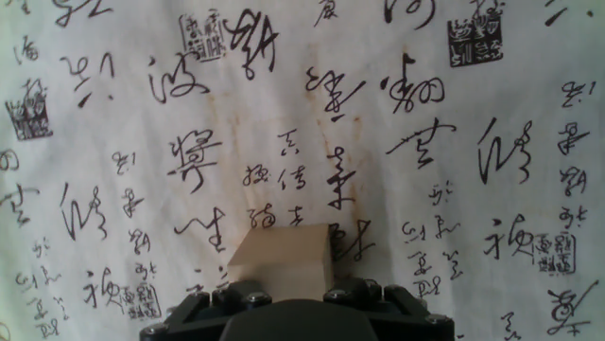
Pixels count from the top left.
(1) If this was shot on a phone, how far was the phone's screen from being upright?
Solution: 75 degrees
